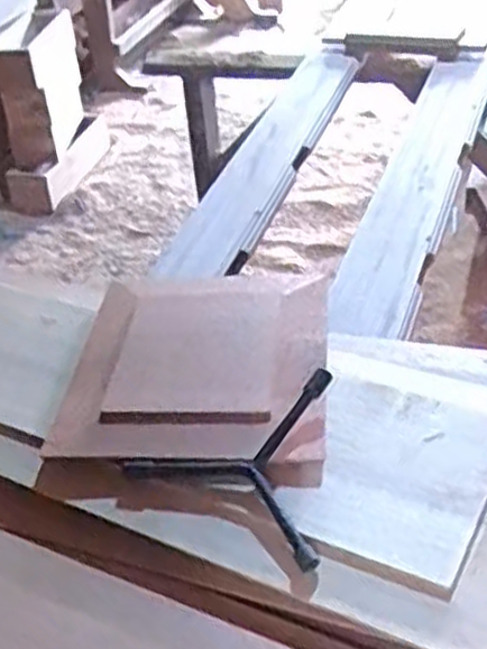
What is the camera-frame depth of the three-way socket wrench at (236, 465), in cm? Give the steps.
Edge pixels: (121, 464), (331, 373)
Physical span across the view ≈ 16.3 cm
Apparent span = √((331 − 121)² + (464 − 373)²) = 229 px
Focal length ≈ 840 px
Distance = focal length × physical span / apparent span = 840 × 16.3 / 229 = 59.8 cm
